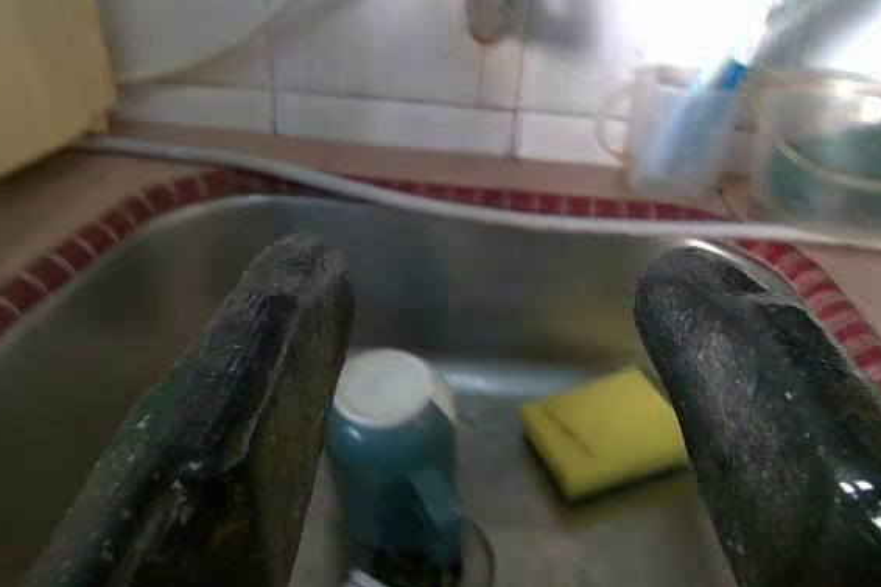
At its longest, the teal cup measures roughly 11.3 centimeters.
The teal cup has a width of 6.7 centimeters.
